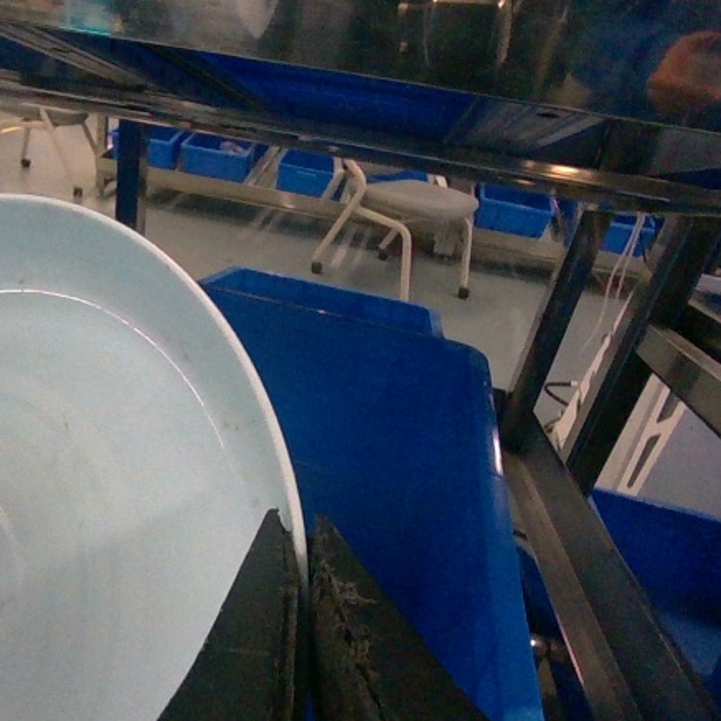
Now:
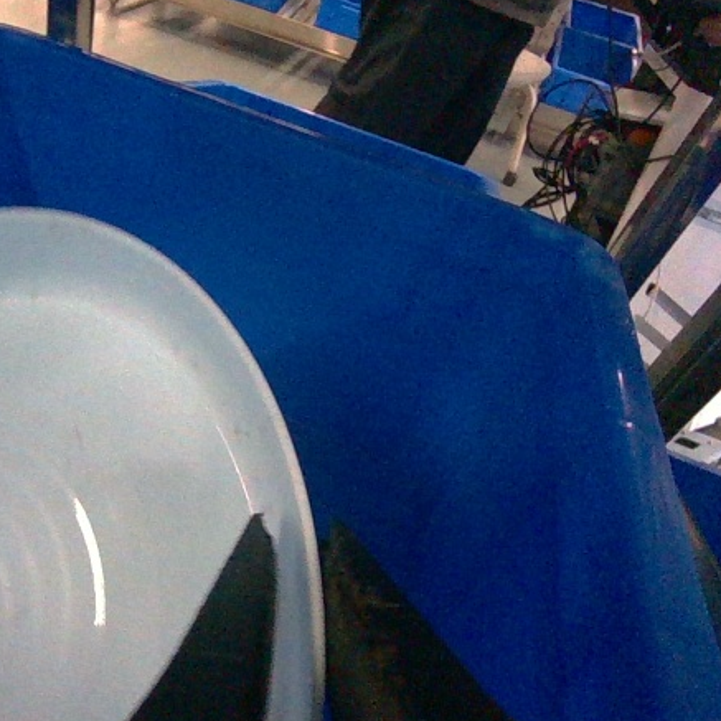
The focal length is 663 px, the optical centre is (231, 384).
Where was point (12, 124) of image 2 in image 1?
hidden
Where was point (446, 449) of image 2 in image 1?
[425, 473]
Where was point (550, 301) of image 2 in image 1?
[459, 382]
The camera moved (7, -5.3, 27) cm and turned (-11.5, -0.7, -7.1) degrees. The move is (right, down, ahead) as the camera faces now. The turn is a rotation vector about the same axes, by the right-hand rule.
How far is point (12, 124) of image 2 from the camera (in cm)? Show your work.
In image 1: hidden, so can't triangulate
Estimated depth: about 35.6 cm
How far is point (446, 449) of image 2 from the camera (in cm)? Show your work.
In image 1: (425, 473)
Lens distortion: small
Without the rotation = (425, 473) rotated by (11.5, 0.7, 7.1) degrees = (428, 363)
Shift in y = 363 - 449 = -86 px
Pixels from centre = 363 - 384 = -21 px
Depth = (focal length * move down - pixels from centre * move ahead) / shift = (663 * (-5.3) - (-21) * 27) / (-86) = (-3513.9 - (-567)) / (-86) = -2946.9 / (-86) = 34.3 cm
